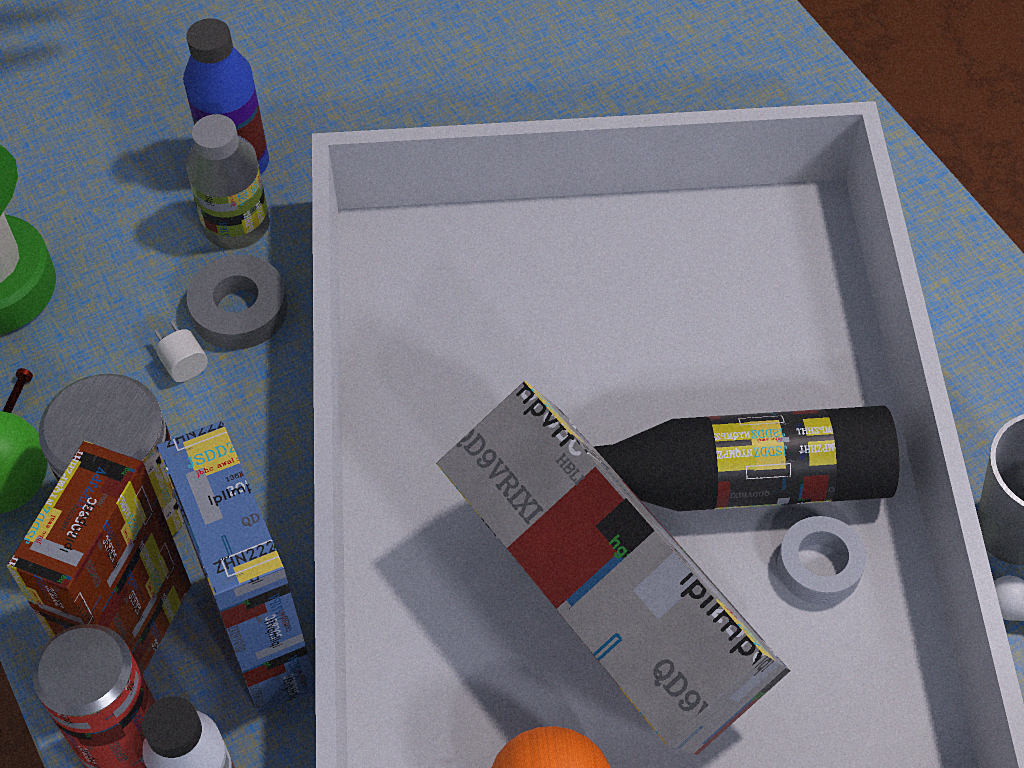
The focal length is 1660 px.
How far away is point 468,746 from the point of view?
1.006 m

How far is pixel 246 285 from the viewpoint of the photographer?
3.884 ft

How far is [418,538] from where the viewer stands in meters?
1.081

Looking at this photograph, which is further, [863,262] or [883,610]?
[863,262]

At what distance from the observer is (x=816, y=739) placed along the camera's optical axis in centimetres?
100.7

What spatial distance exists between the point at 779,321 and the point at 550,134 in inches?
8.19

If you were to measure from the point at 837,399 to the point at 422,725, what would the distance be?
1.184 ft

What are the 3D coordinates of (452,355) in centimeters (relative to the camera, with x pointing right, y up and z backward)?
(-4.1, 2.0, -115.7)

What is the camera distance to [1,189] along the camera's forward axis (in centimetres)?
108.4

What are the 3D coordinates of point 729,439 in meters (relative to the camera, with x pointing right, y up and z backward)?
(0.137, -0.035, -1.050)

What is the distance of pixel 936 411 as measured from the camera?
104.6 centimetres

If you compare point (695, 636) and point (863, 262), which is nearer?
point (695, 636)

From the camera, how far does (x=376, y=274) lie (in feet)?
3.918

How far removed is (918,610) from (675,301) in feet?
0.910

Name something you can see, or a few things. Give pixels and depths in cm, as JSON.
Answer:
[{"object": "plug", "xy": [181, 354], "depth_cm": 113.0}, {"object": "bottle", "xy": [761, 459], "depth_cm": 104.6}]

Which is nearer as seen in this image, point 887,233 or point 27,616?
point 27,616

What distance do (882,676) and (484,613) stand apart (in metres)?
0.250

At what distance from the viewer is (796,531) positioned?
1.061 metres
